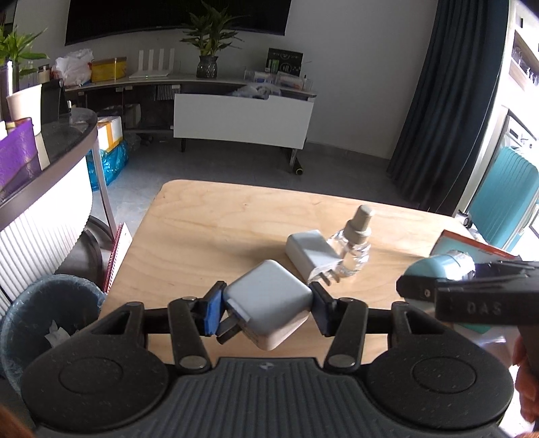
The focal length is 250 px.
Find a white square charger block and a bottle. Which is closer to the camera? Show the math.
White square charger block: pixel (270, 303), depth ~ 12.5 cm
Bottle: pixel (349, 242), depth ~ 24.4 cm
Compare the depths: 12.5 < 24.4
Closer: white square charger block
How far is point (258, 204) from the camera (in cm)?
34.5
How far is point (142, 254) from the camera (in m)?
0.241
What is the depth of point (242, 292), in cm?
12.9
